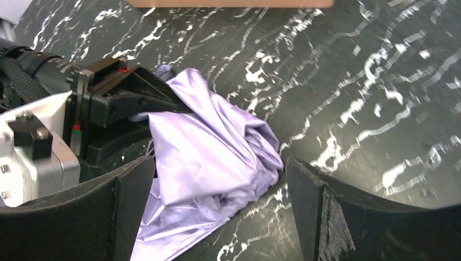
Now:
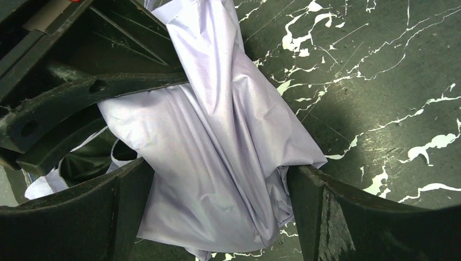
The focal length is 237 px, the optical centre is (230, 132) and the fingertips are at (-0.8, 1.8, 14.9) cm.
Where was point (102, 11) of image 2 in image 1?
[139, 74]
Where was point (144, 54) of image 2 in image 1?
[161, 96]
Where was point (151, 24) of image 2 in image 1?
[161, 85]
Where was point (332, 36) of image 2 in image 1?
[275, 66]
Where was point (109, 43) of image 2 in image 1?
[141, 91]
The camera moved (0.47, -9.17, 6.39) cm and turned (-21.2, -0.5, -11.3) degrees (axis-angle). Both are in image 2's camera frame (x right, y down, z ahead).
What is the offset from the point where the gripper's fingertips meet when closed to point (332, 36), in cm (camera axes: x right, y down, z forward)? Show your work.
In image 1: (275, 66)
Lens distortion: small
Corrected for the turn = (275, 66) rotated by (21.2, 0.5, 11.3) degrees = (310, -31)
Disparity in y = -31 − 36 = -67 px
Pixels from centre = -31 − 132 = -163 px
Depth = (focal length × move down − pixels from centre × move ahead) ÷ disparity = (237 × (-9.17) − (-163) × 6.39) ÷ (-67) = (-2173.29 − (-1041.57)) ÷ (-67) = -1131.72 ÷ (-67) = 16.9 cm
Right of the camera = (x − centre x) × depth ÷ focal length = (332 − 230) × 16.9 ÷ 237 = 7.3 cm
Down from the camera = (y − centre y) × depth ÷ focal length = (36 − 132) × 16.9 ÷ 237 = -6.8 cm
Offset = (right, down, depth) − fingertips = (7.3, -6.8, 16.9) − (-0.8, 1.8, 14.9) = (8.1, -8.6, 2.0) cm
Between the fingers? no
